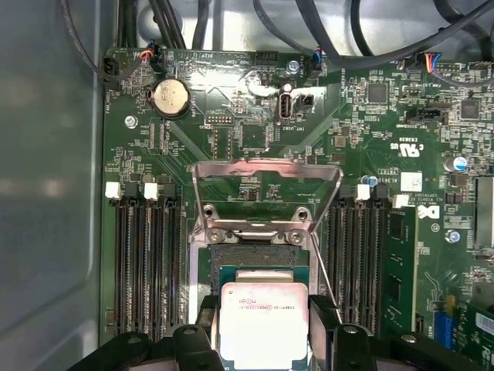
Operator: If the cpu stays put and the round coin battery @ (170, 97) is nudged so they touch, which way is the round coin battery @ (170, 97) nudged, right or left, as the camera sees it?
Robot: Right.
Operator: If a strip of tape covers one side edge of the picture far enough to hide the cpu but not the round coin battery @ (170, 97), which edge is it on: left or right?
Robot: Right.
